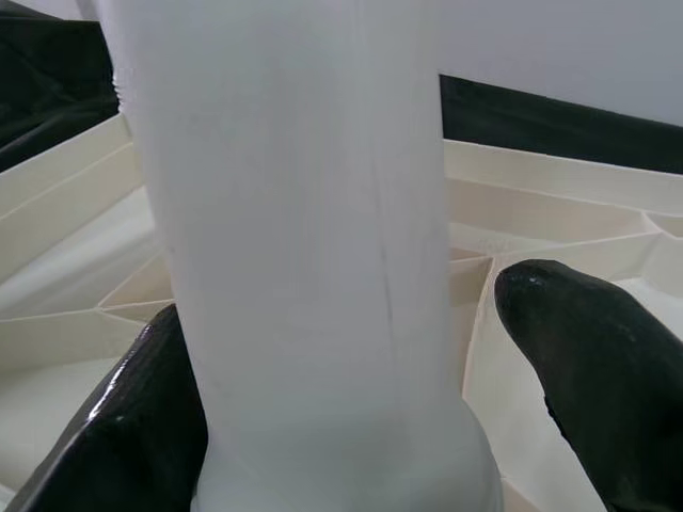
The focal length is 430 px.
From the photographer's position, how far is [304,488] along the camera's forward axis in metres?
0.06

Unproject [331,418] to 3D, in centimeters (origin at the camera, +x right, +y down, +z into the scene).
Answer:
(-0.1, 2.3, 5.8)

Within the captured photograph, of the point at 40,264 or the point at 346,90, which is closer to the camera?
the point at 346,90

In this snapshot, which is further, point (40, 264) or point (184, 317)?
point (40, 264)

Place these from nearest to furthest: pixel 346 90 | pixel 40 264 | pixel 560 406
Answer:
pixel 346 90, pixel 560 406, pixel 40 264

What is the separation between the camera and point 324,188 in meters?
0.05

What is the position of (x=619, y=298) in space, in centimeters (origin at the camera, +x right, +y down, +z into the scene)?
(4.5, 0.8, 7.0)

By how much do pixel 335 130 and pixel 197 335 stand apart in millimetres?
34

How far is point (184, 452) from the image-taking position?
0.06 metres

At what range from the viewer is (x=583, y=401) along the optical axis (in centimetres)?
6.8

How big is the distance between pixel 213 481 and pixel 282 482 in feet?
0.04

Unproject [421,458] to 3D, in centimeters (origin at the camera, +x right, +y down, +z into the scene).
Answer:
(1.1, 3.0, 6.2)

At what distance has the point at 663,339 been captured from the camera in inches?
2.42

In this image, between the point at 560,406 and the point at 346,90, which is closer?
the point at 346,90

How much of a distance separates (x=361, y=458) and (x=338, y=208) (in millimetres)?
34

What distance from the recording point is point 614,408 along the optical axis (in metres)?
0.06

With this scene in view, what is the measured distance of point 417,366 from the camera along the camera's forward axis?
6.1 cm

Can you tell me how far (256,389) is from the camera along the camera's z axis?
0.06 m

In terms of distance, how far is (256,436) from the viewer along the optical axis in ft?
0.20

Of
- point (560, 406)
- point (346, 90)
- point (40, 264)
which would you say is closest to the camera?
point (346, 90)

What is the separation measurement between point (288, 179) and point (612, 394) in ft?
0.18

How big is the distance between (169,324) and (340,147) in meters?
0.04
